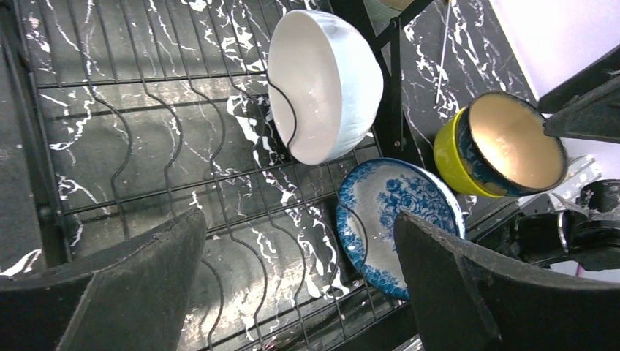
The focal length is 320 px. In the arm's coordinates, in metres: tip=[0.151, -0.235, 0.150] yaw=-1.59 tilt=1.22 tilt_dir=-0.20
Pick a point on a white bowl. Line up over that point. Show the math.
White bowl: at (332, 126)
Going straight down, the gripper lands at: (230, 242)
Offset right in the image ≈ 0.045 m
Offset up in the image ≈ 0.076 m
Image right, in the arm's axes = (cos(yaw), sin(yaw)) = (cos(-1.59), sin(-1.59)) = (-0.019, -1.000)
Image up, in the arm's axes = (-sin(yaw), cos(yaw)) = (1.000, -0.019)
Move = offset right · image right + offset up · image up = 0.045 · (-0.019, -1.000) + 0.076 · (1.000, -0.019) = (0.075, -0.046) m
Goal = tip + move = (0.151, -0.235) + (0.075, -0.046) = (0.226, -0.281) m
Distance to move = √(0.075² + (-0.046)²) = 0.088 m
Lined up before moving (within 0.02 m)? 0.088 ≥ 0.02, so no
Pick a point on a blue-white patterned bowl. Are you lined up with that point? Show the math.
Blue-white patterned bowl: at (388, 186)
Going straight down, the gripper lands at: (230, 242)
Offset right in the image ≈ 0.125 m
Offset up in the image ≈ 0.050 m
Image right, in the arm's axes = (cos(yaw), sin(yaw)) = (cos(-1.59), sin(-1.59)) = (-0.019, -1.000)
Image up, in the arm's axes = (-sin(yaw), cos(yaw)) = (1.000, -0.019)
Move = offset right · image right + offset up · image up = 0.125 · (-0.019, -1.000) + 0.050 · (1.000, -0.019) = (0.048, -0.126) m
Goal = tip + move = (0.151, -0.235) + (0.048, -0.126) = (0.199, -0.361) m
Distance to move = √(0.048² + (-0.126)²) = 0.135 m
Lined up (within 0.02 m)? 0.135 ≥ 0.02, so no
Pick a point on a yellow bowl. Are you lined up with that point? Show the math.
Yellow bowl: at (450, 167)
Going straight down, the gripper lands at: (230, 242)
Offset right in the image ≈ 0.231 m
Offset up in the image ≈ 0.089 m
Image right, in the arm's axes = (cos(yaw), sin(yaw)) = (cos(-1.59), sin(-1.59)) = (-0.019, -1.000)
Image up, in the arm's axes = (-sin(yaw), cos(yaw)) = (1.000, -0.019)
Move = offset right · image right + offset up · image up = 0.231 · (-0.019, -1.000) + 0.089 · (1.000, -0.019) = (0.085, -0.233) m
Goal = tip + move = (0.151, -0.235) + (0.085, -0.233) = (0.236, -0.468) m
Distance to move = √(0.085² + (-0.233)²) = 0.248 m
Lined up (within 0.02 m)? 0.248 ≥ 0.02, so no
